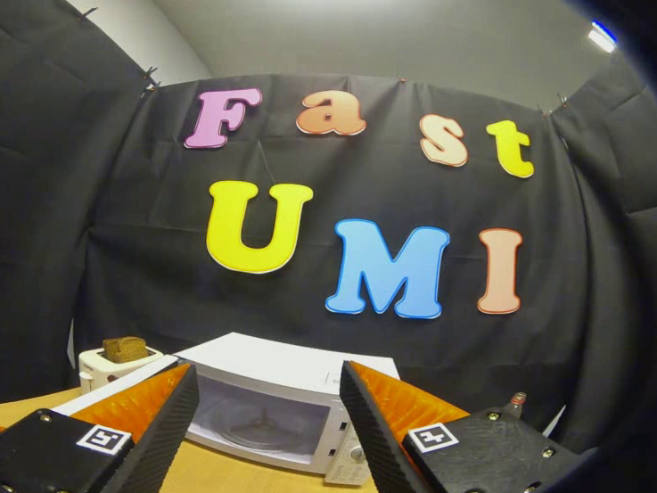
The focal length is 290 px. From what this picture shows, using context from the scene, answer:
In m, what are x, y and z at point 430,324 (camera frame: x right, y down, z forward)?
(0.320, 0.262, 0.812)

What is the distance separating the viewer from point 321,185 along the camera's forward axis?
896 mm

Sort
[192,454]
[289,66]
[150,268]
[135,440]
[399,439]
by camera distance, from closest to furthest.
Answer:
1. [135,440]
2. [399,439]
3. [192,454]
4. [150,268]
5. [289,66]

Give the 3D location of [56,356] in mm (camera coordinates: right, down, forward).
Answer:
(-978, 482, 620)

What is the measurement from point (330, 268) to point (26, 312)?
118.5 cm

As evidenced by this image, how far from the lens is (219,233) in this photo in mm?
860

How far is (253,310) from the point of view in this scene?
0.828m

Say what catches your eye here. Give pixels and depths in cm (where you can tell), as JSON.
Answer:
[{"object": "toaster", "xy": [108, 369], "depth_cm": 40.3}, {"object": "microwave", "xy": [267, 404]}]

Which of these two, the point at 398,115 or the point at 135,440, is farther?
the point at 398,115

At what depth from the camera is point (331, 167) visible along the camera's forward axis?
907 millimetres

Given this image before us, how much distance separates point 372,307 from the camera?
82.8 cm

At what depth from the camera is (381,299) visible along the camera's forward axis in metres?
0.831

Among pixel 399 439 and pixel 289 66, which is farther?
pixel 289 66

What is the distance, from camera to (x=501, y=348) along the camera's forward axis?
0.768 m

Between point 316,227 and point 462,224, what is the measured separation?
477 mm

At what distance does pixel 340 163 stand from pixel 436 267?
19.03 inches

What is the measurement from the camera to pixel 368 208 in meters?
0.882

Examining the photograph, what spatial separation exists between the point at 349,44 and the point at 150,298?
2.343m
